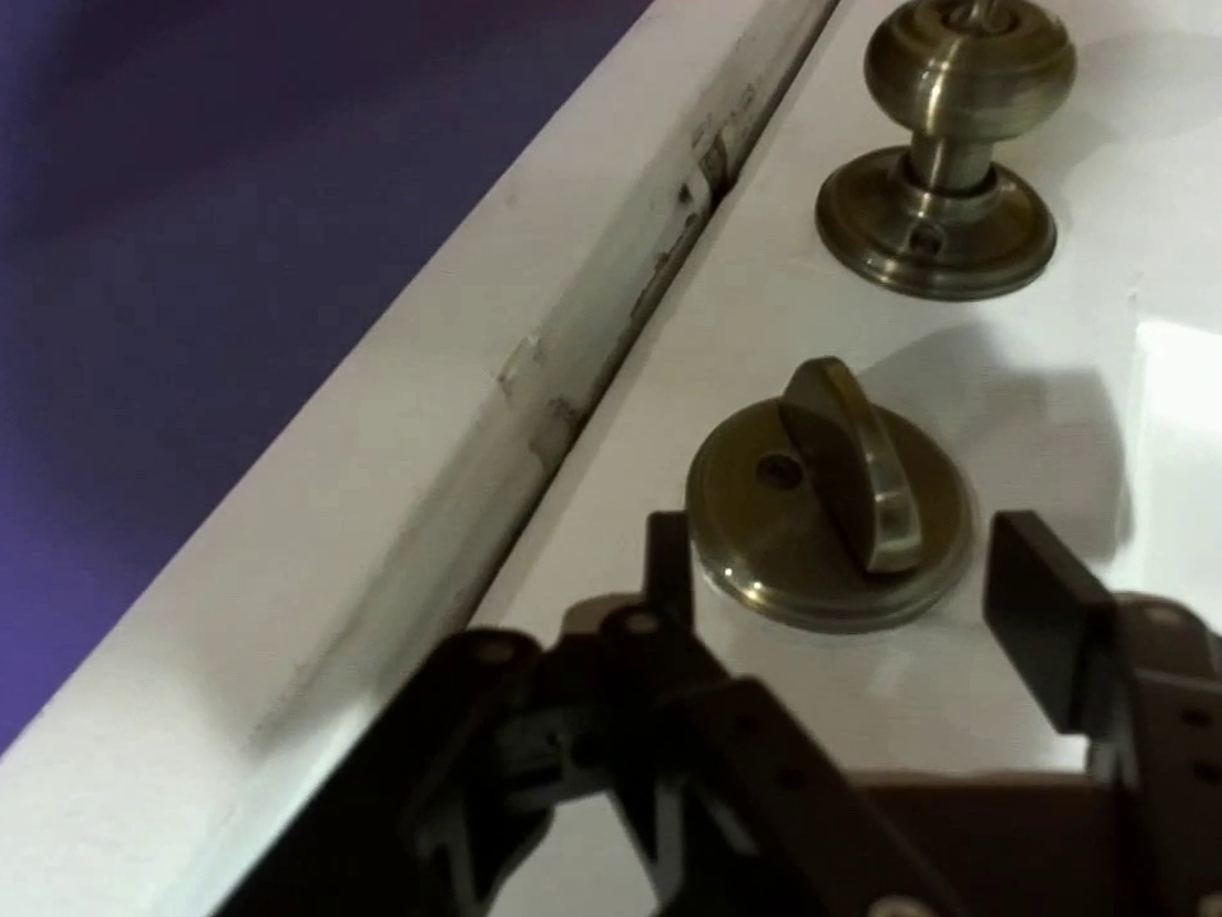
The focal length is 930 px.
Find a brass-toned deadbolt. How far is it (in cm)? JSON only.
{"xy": [831, 513], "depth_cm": 20.1}
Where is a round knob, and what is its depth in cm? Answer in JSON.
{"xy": [973, 59], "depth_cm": 23.0}
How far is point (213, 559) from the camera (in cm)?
17.9
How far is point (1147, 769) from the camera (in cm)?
8.8
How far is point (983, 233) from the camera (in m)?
0.27
